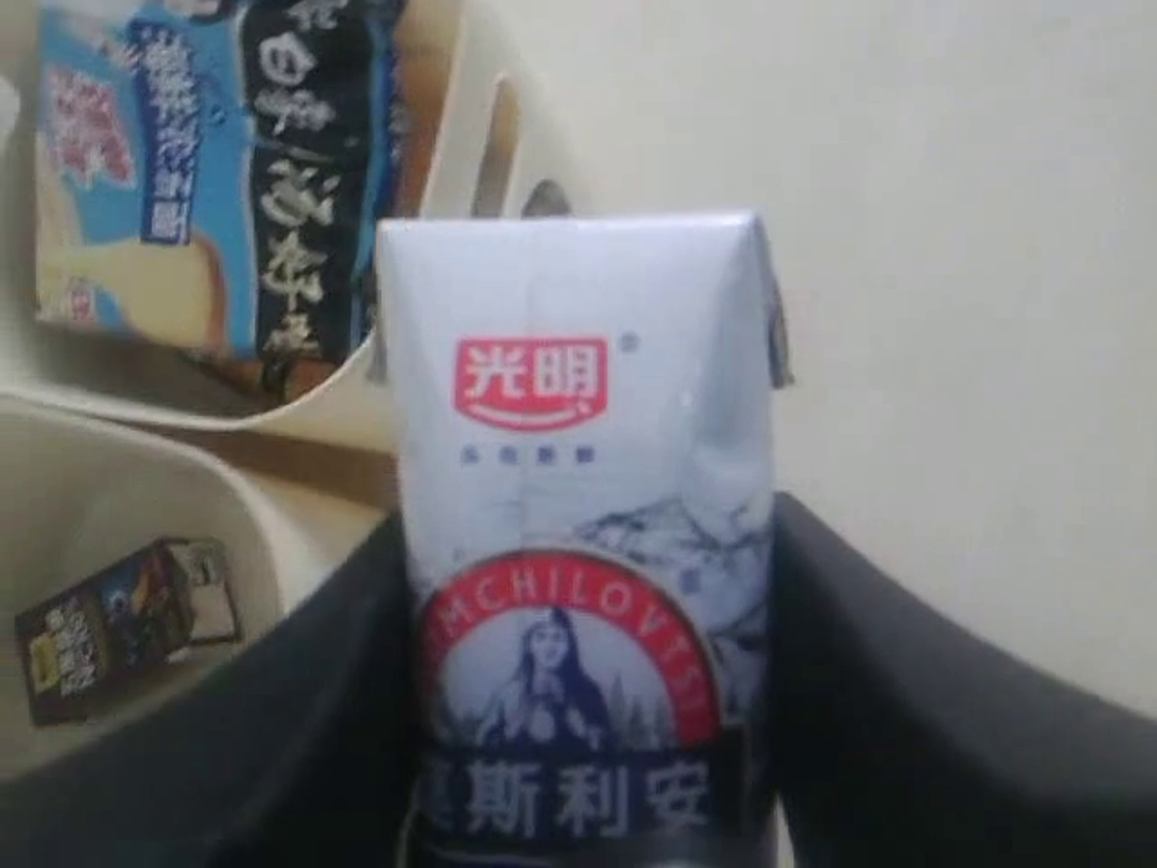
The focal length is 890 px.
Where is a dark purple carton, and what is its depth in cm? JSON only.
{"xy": [125, 626], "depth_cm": 38.6}
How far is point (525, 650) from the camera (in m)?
0.091
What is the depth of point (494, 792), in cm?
9.0
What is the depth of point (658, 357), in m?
0.096
